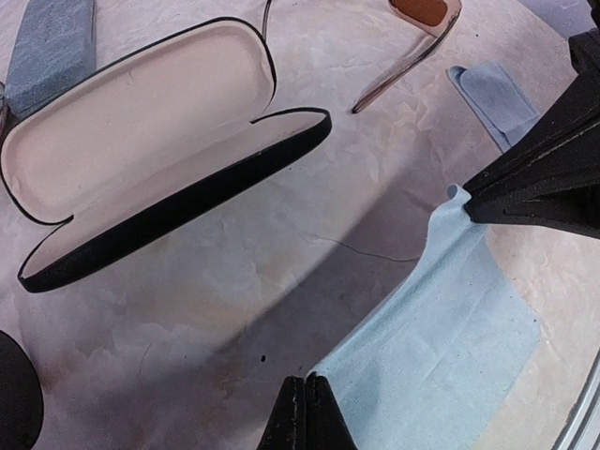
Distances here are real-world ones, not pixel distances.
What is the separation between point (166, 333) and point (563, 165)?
178 mm

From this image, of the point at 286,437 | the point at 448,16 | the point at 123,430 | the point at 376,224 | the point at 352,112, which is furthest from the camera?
the point at 448,16

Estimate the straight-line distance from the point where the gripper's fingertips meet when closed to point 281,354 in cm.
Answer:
5.0

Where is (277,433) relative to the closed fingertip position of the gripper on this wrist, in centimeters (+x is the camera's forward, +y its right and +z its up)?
(-3.0, -0.6, 0.4)

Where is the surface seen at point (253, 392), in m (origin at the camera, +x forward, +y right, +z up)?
(0.135, -0.021, -0.074)

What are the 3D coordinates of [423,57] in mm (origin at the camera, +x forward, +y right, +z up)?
(231, 98, 135)

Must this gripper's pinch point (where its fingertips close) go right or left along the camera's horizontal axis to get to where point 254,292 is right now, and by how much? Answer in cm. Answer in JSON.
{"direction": "left", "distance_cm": 2.3}

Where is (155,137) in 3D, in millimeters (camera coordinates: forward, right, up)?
(165, -79, 48)

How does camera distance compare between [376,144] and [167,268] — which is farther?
[376,144]

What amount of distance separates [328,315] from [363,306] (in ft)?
0.06

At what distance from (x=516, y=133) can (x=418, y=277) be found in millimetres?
158

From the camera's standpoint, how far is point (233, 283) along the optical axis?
152 millimetres

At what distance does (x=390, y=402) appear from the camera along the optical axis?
138 millimetres

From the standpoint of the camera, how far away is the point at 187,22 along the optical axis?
0.22 m

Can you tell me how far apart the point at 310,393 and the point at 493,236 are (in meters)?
0.15

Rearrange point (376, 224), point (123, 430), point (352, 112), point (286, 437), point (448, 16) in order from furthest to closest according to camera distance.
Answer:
point (448, 16)
point (352, 112)
point (376, 224)
point (123, 430)
point (286, 437)

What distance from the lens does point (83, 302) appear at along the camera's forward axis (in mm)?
139

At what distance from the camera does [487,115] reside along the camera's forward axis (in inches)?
8.46

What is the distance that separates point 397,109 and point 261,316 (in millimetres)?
155

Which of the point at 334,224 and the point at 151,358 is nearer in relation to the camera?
the point at 151,358

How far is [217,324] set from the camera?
14.4 centimetres

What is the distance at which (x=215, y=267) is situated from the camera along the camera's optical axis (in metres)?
0.15

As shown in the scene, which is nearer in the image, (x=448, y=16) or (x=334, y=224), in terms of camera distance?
(x=334, y=224)

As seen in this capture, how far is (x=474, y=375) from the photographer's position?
145 mm

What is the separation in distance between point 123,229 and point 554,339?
238 mm

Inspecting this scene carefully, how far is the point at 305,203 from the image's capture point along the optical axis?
0.562 ft

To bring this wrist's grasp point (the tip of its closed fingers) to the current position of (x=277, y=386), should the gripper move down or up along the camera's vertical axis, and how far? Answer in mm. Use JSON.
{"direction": "down", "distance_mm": 21}
